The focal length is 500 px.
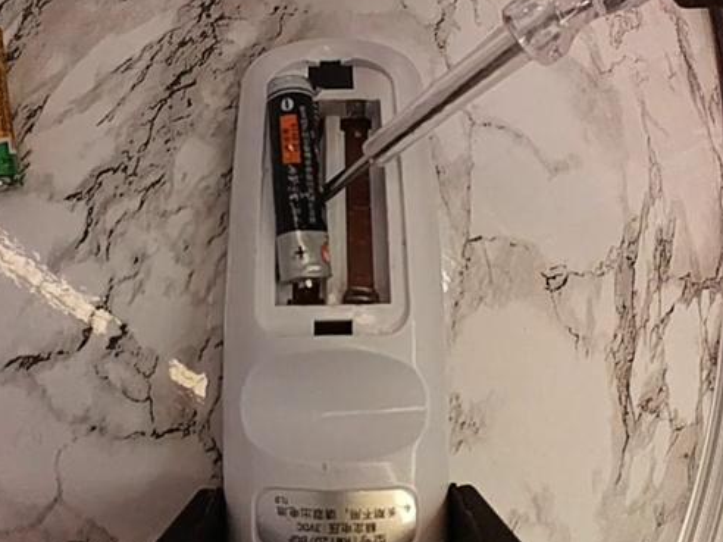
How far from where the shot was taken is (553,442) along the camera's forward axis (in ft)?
0.472

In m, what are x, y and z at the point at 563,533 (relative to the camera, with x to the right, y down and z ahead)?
(0.068, 0.087, 0.140)

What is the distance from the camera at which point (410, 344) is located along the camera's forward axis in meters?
0.090

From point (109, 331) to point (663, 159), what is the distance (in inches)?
9.61

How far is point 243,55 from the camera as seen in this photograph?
0.123 meters

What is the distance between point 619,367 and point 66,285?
0.580 feet

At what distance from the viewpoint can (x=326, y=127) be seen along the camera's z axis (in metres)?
0.106

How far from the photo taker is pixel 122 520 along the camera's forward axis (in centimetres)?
8.9

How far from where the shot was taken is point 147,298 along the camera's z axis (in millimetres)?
102

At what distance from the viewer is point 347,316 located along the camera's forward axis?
91 millimetres

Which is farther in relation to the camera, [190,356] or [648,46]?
[648,46]

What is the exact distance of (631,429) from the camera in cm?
16.3

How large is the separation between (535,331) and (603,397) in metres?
0.042

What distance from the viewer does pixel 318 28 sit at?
0.136m

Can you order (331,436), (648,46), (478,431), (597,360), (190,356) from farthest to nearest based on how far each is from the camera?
(648,46)
(597,360)
(478,431)
(190,356)
(331,436)

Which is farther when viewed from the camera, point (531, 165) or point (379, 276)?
point (531, 165)

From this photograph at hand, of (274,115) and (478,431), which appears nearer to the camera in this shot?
(274,115)

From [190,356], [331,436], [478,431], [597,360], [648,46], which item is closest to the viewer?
[331,436]

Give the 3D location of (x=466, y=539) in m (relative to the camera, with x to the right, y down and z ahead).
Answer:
(0.018, 0.045, 0.074)

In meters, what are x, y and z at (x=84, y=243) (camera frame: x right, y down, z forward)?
(-0.061, -0.006, 0.097)

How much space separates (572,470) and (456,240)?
3.40 inches

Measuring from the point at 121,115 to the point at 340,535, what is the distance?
103 millimetres

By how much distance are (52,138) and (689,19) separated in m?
0.421
